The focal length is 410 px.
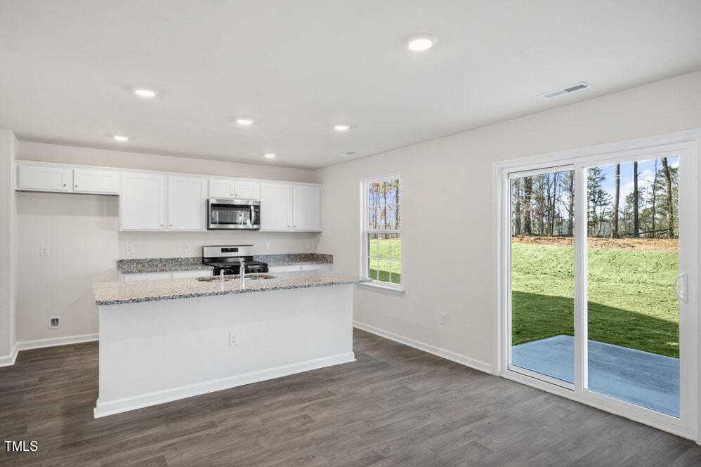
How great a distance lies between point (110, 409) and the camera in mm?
3104

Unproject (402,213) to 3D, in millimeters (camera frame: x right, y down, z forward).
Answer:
(660, -248, 5129)

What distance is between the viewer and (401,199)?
5141 mm

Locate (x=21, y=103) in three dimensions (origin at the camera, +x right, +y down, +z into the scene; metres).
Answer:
(-2.69, -1.06, 3.33)

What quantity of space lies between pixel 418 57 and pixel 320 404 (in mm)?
2674

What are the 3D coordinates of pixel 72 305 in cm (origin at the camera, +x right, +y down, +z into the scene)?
(-344, 89, 503)

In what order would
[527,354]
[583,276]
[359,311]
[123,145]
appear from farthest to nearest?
[359,311]
[123,145]
[527,354]
[583,276]

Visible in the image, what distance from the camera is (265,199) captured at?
243 inches

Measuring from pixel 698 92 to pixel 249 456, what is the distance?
3726 mm

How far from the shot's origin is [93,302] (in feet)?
16.9

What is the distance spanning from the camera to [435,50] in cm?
238

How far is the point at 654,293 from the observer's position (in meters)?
3.02

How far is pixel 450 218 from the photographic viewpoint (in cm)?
445

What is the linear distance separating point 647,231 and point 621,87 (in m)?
1.08

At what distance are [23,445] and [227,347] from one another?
1.47m

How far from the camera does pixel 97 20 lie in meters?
2.03

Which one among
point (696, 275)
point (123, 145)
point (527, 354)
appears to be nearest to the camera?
point (696, 275)

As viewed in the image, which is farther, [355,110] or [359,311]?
[359,311]

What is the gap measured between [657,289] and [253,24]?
3265mm

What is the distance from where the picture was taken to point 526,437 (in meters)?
2.77

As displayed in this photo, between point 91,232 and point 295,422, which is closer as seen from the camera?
point 295,422

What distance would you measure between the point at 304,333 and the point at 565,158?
9.45 ft

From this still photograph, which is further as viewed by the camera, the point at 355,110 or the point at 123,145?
the point at 123,145
